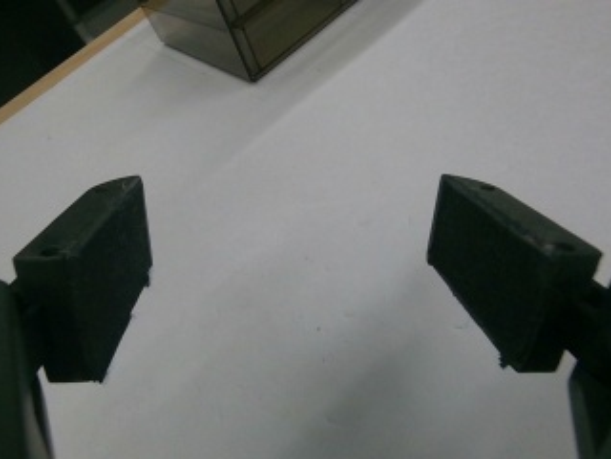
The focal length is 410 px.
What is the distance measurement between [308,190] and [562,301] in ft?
0.401

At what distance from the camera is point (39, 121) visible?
314 millimetres

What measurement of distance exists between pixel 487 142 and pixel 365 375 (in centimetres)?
10.8

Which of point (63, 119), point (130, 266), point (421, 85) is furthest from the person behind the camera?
point (63, 119)

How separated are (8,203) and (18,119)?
4.70 inches

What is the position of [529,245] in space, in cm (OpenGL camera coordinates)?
(4.0, -0.3, -7.9)

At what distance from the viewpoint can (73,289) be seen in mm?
69

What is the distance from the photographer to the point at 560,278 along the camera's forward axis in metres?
0.075

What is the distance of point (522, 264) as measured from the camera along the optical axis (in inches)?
3.18

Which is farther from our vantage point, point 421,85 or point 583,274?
point 421,85

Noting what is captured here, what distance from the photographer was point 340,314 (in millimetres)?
147

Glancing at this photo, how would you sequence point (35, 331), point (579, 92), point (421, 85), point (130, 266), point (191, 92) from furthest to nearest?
point (191, 92) > point (421, 85) > point (579, 92) > point (130, 266) > point (35, 331)

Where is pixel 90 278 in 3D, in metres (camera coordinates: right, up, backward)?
(-0.040, -0.009, -0.074)

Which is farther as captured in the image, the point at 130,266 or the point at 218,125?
the point at 218,125

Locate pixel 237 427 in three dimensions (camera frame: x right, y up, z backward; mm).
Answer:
(-22, -64, -133)

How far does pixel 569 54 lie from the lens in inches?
7.59

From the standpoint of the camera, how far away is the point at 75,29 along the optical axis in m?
1.383

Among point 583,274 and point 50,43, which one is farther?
point 50,43

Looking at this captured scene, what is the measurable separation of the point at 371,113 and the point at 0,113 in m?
0.345

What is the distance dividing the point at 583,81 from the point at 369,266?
0.398 feet

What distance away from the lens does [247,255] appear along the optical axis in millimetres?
174

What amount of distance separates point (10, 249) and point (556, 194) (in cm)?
26.7

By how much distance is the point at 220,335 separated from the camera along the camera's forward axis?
15.4cm
